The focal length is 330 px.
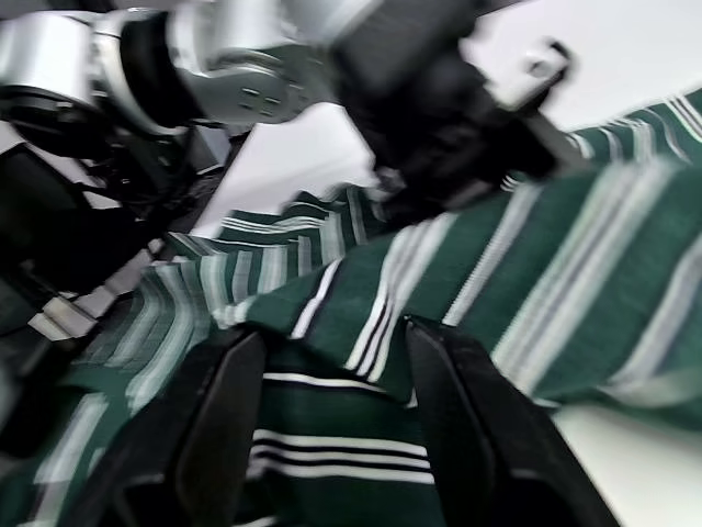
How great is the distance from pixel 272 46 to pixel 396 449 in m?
0.171

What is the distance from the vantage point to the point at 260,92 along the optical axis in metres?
0.169

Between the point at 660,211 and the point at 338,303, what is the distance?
0.098 metres

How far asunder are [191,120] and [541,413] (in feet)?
0.702

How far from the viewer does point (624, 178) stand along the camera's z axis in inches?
3.91

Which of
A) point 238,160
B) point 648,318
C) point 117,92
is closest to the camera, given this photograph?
point 648,318

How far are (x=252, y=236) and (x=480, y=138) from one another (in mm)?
159

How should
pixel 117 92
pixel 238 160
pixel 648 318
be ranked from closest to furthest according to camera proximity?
pixel 648 318
pixel 117 92
pixel 238 160

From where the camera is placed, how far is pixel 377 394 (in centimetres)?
10.2

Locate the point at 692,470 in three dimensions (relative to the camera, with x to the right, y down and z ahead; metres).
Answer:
(0.107, 0.057, 0.100)

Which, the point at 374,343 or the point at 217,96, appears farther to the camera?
the point at 217,96

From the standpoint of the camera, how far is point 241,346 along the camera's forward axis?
0.082 meters

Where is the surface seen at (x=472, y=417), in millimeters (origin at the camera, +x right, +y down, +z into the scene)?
(22, 24, 60)

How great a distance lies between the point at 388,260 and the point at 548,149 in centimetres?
6.7

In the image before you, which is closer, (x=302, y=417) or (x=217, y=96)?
(x=302, y=417)

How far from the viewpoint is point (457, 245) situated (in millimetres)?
111

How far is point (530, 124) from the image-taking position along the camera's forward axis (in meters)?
0.114

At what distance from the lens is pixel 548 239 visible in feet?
0.344

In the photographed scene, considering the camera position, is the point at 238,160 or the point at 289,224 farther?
the point at 238,160

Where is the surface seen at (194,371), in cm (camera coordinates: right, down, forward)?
(-3.3, 1.8, 7.1)

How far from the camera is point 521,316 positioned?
0.345ft

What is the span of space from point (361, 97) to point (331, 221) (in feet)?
0.346

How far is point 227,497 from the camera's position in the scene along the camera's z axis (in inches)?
2.68
